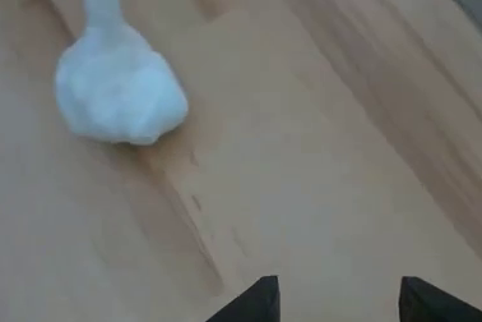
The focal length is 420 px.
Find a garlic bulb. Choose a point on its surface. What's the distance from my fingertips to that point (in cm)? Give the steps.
Where the fingertips would meet: pixel (345, 293), depth ≈ 10.9 cm
Garlic bulb: pixel (120, 93), depth ≈ 18.7 cm
Ahead = object depth − fingertip depth = 18.7 − 10.9 = 7.8 cm
Right of the fingertips ≈ -9.4 cm
Down from the fingertips ≈ -7.6 cm
Total distance = √(ahead² + right² + down²) = √(7.8² + (-9.4)² + (-7.6)²) = 14.4 cm
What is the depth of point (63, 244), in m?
0.207
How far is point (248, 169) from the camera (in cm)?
21.6
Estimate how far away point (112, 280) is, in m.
0.202
